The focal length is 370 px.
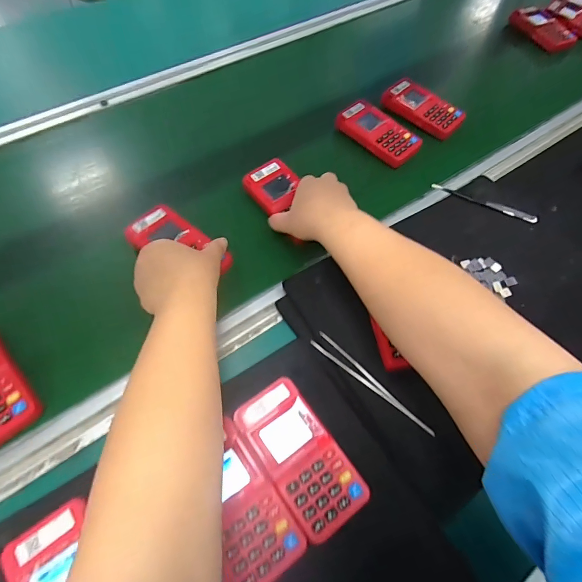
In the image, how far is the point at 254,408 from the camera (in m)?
0.324

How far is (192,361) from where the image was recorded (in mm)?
257

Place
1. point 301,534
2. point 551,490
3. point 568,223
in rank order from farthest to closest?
point 568,223 > point 301,534 > point 551,490

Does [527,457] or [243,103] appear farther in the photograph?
[243,103]

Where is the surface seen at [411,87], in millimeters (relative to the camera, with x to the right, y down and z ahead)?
(189, -319, 571)

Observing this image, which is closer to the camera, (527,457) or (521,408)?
(527,457)

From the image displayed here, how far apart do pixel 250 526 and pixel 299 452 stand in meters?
0.066

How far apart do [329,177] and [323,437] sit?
289mm

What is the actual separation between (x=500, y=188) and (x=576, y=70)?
0.453m

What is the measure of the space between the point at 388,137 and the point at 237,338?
358mm

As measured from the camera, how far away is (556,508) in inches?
6.64

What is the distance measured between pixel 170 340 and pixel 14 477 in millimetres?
209

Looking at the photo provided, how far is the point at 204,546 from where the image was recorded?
20.2 centimetres

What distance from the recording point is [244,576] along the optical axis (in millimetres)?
267

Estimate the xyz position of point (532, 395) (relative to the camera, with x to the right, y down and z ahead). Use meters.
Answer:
(0.138, 0.060, 0.209)

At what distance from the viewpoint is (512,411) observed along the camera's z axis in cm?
21.2

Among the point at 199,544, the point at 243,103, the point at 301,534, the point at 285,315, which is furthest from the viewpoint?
the point at 243,103

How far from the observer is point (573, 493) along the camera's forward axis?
6.61 inches

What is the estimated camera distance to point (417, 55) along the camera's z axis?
6.346ft

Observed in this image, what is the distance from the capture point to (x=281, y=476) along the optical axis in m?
0.301

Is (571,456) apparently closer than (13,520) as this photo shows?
Yes

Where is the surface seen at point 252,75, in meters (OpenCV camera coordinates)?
(-0.115, -0.650, 1.101)

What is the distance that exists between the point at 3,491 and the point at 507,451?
393mm
